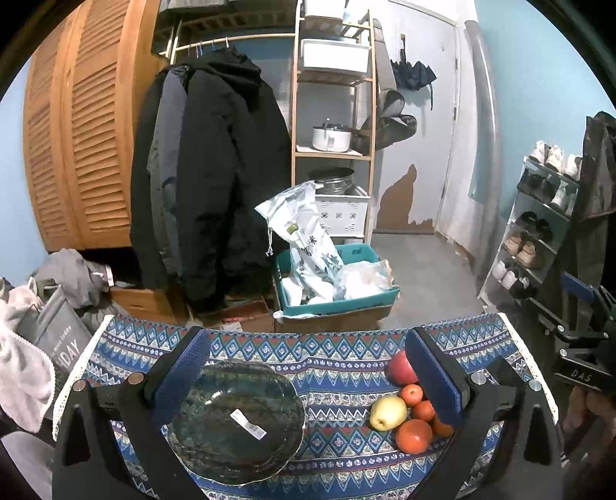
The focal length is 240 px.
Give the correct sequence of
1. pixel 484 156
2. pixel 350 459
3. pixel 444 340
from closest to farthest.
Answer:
pixel 350 459 < pixel 444 340 < pixel 484 156

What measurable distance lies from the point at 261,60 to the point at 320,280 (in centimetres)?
97.0

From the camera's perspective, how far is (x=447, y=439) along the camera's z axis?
0.281 meters

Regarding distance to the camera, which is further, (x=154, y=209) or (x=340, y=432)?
(x=154, y=209)

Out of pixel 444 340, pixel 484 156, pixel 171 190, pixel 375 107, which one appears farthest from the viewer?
pixel 484 156

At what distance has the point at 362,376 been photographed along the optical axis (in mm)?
419

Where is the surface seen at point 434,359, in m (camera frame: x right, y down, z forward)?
(0.051, 0.040, 0.078)

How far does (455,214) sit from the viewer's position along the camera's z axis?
5.290 feet

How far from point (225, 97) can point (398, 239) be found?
5.208ft

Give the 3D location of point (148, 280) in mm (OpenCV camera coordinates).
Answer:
(-514, 68, 642)

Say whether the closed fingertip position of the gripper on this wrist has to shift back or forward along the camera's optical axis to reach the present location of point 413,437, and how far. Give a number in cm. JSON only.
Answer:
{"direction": "forward", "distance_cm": 13.3}

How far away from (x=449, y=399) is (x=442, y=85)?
201.0 centimetres

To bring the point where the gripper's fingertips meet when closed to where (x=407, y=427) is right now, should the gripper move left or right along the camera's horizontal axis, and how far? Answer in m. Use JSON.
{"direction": "right", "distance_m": 0.165}

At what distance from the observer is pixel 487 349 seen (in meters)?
0.443

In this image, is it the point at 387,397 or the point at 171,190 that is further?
the point at 171,190

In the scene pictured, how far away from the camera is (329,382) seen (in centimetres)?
39.4

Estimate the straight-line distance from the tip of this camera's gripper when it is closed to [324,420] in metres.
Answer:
0.306

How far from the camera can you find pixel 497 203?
1120mm

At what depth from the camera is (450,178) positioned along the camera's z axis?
157.0 centimetres

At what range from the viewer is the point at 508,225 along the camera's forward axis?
88.2cm

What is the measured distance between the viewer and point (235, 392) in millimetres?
384

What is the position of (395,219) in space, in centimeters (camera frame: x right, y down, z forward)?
(71.8, -32.0, 178.1)

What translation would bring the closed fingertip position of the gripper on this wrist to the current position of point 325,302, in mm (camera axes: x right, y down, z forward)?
(51, 80, 489)

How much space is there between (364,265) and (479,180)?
1.407 m

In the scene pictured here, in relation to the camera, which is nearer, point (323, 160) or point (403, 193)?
point (323, 160)

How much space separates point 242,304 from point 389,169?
4.467 feet

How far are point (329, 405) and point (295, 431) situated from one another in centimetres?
8.4
